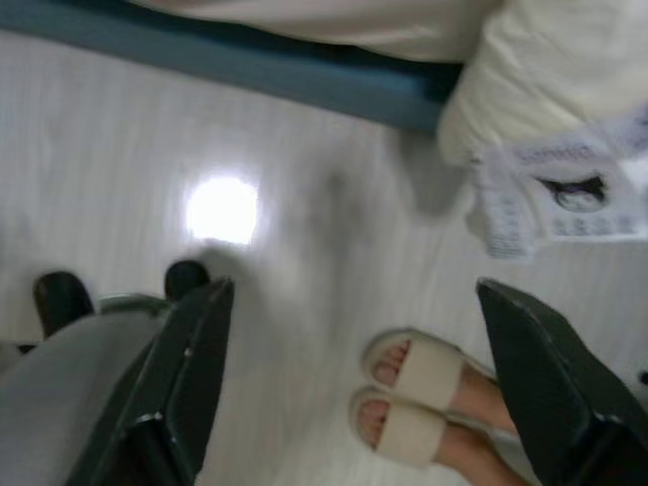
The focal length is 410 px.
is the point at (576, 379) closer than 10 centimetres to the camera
yes
